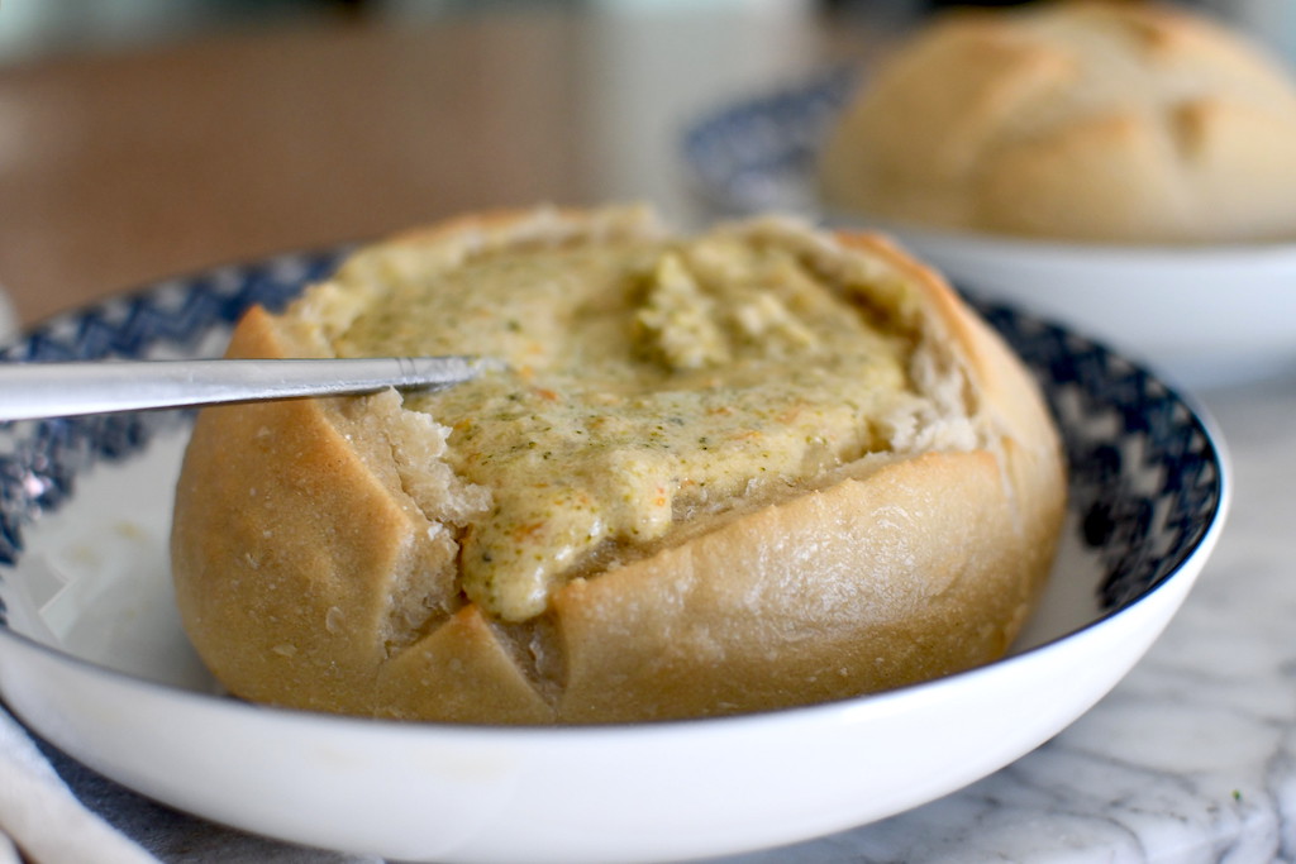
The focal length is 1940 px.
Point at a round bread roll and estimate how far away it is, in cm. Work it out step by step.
Pixel: (619, 480)
Edge pixels: (179, 511), (1054, 447)
Size in pixels = √((1054 − 179)² + (511 − 447)²) = 877 px
True size ≈ 13.0 cm
Distance = focal length × true size / size in pixels = 1940 × 13.0 / 877 = 28.8 cm
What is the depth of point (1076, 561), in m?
0.334
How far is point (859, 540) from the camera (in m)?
0.281
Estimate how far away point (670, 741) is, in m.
0.238
